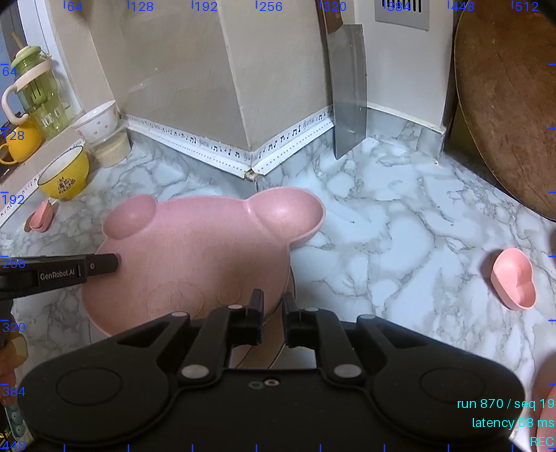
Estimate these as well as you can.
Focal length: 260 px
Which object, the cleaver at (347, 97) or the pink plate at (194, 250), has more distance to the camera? The cleaver.
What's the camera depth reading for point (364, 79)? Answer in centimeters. 31.5 cm.
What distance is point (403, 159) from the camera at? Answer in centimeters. 34.4 cm.
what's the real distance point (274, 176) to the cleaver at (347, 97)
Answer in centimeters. 15.8 cm.
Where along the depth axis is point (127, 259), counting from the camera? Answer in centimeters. 21.4 cm.
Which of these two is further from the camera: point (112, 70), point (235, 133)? Point (112, 70).
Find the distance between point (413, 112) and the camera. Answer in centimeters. 31.4 cm.
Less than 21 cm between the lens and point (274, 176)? No.
